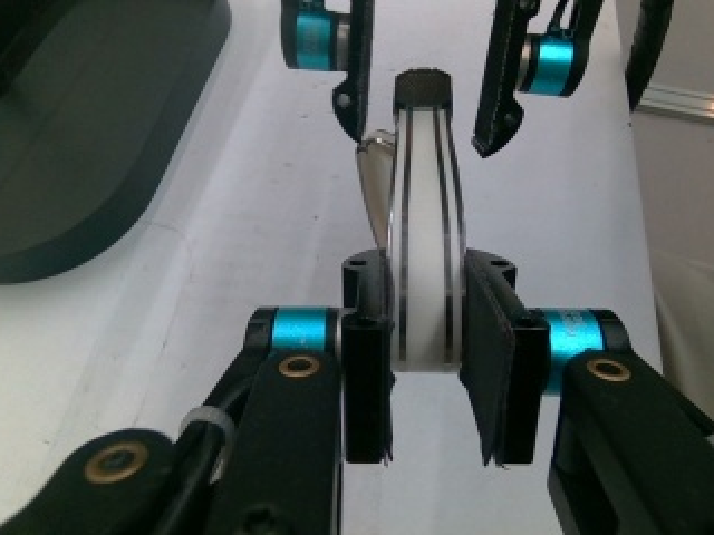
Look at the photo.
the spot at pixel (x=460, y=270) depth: 9 cm
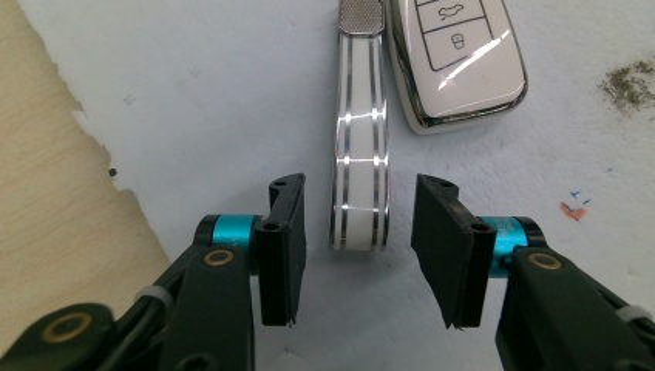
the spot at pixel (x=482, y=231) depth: 7 cm
